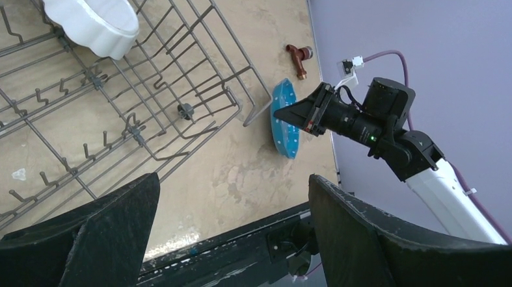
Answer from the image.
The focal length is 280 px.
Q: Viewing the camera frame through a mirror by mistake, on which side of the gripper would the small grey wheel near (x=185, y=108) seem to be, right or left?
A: Right
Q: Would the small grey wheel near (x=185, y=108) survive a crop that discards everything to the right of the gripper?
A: Yes
